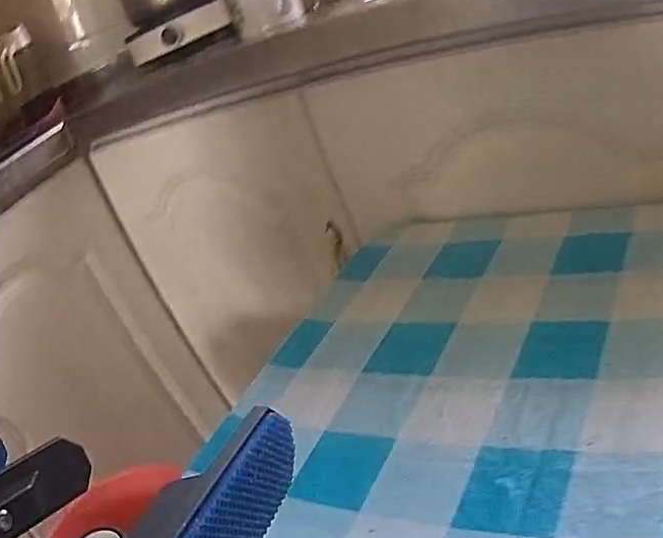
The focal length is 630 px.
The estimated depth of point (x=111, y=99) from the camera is 73.3 cm.
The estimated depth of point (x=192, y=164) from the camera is 74.9 cm.
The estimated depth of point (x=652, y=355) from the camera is 33.5 cm.
